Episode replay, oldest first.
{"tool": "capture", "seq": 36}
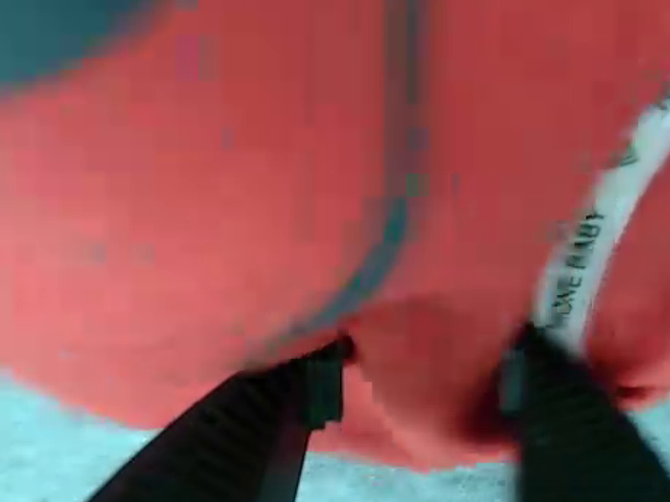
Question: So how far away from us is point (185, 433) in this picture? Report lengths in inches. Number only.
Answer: 4

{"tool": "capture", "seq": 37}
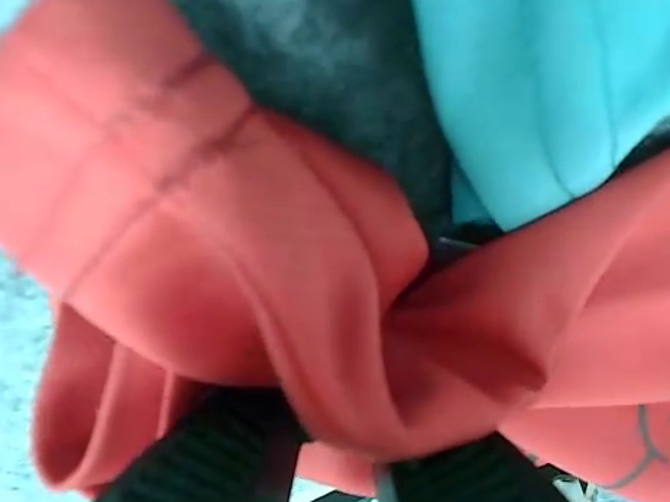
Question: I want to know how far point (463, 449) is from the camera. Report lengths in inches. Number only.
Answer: 4

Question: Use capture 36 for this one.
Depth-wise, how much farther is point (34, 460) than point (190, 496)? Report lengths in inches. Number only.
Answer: 3

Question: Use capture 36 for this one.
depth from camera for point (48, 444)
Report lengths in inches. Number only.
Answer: 6

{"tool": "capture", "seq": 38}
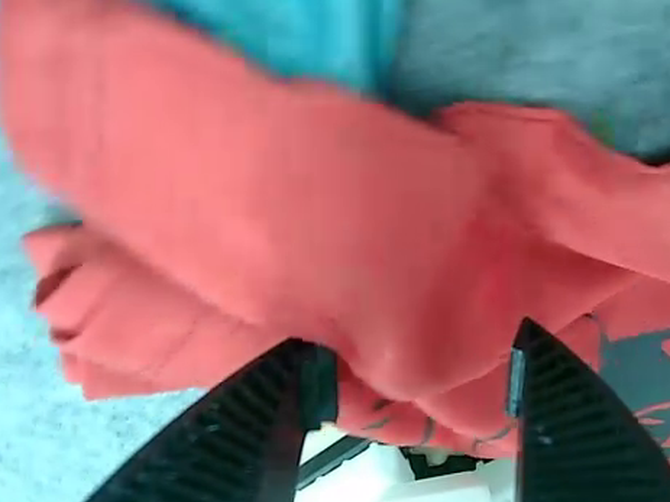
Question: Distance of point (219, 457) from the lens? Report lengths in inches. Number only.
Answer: 4

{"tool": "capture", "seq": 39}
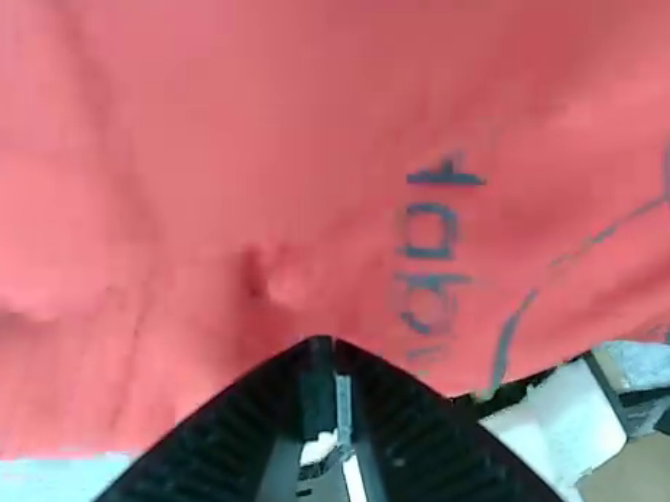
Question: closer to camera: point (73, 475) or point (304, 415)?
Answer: point (304, 415)

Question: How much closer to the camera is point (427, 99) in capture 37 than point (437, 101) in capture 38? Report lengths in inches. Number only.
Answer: 2

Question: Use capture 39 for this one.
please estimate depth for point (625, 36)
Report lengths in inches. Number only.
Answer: 5

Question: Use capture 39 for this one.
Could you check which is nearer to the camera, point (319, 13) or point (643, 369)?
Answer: point (319, 13)

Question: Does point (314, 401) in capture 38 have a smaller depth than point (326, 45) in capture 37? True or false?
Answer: false

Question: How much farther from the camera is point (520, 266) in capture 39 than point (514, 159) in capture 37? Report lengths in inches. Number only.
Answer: 3

